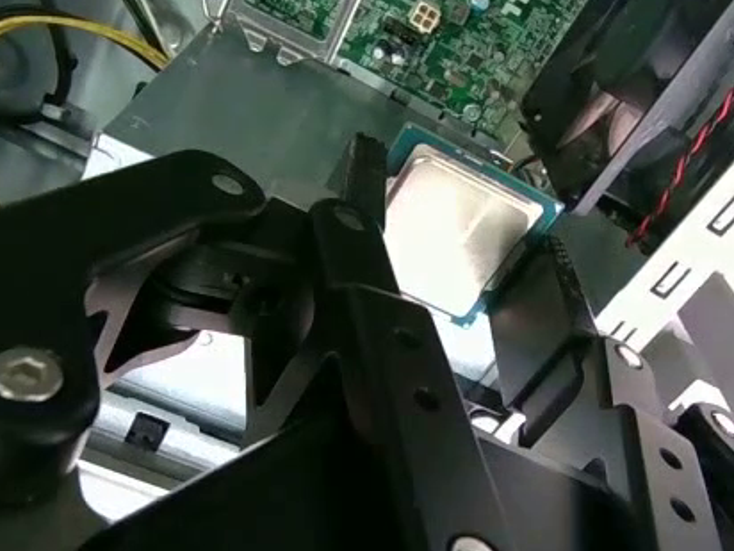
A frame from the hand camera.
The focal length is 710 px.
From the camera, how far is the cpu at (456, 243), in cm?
14.7 cm
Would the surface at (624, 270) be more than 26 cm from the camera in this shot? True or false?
false
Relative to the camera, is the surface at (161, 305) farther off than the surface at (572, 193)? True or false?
false
